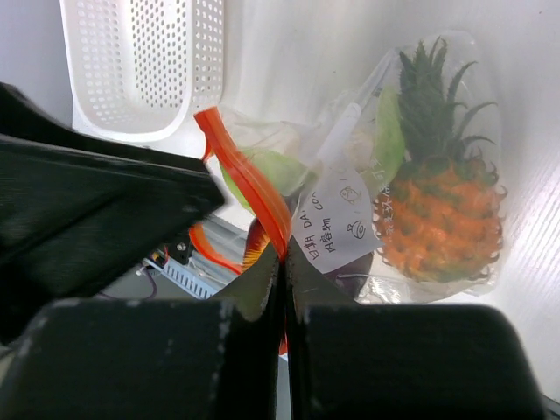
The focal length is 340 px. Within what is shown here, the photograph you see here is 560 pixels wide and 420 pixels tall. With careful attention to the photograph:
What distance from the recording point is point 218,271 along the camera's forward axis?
0.479 m

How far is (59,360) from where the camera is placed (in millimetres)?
30

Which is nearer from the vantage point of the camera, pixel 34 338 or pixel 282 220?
pixel 34 338

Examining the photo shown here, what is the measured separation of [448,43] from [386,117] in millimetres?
81

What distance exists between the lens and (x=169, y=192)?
0.124 metres

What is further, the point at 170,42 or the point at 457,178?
the point at 170,42

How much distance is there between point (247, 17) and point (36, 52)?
1.362 ft

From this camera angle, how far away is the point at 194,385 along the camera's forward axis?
0.029 meters

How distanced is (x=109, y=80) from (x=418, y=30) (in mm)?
410

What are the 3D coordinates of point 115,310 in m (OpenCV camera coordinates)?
(-0.017, 0.011, 0.033)

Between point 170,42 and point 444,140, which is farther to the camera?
point 170,42

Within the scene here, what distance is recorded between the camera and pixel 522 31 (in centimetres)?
27.7

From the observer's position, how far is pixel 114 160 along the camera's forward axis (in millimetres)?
117

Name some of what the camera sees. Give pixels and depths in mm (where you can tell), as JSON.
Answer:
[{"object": "pineapple", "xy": [437, 219], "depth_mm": 319}, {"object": "zipper strip", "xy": [249, 179]}, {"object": "basket", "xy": [140, 70], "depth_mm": 486}, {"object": "white label", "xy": [337, 219]}]

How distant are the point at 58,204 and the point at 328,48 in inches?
12.41

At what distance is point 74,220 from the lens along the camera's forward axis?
0.115 meters

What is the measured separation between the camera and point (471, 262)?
322 mm

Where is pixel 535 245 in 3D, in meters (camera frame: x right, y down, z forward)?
(0.223, 0.044, 0.303)
